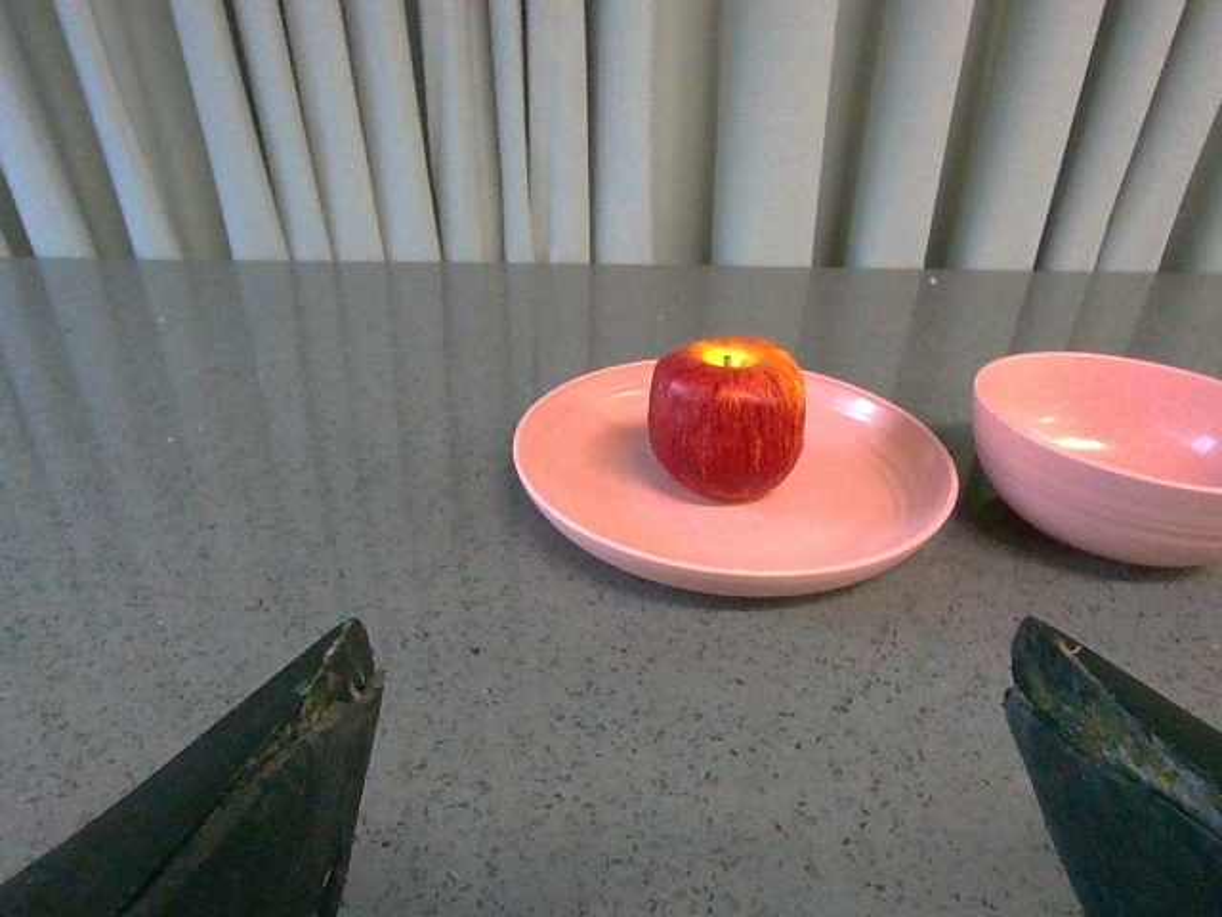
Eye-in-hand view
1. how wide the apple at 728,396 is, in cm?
approx. 6.6 cm
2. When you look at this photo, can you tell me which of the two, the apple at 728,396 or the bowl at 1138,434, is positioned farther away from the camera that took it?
the bowl
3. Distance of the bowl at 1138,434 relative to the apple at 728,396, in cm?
approx. 22.2 cm
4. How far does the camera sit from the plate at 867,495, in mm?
approx. 348 mm
